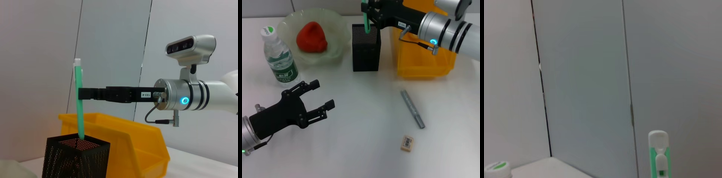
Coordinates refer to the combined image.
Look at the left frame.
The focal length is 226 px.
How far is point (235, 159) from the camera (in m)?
0.78
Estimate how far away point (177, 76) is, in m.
0.88
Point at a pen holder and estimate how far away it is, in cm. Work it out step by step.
Pixel: (74, 157)
Opposite edges: (44, 155), (108, 155)
Apparent span = 108 - 44 = 64 px
Physical span ≈ 9.7 cm
Distance = focal length × physical span / apparent span = 226 × 9.7 / 64 = 34.3 cm
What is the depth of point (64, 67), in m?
0.58
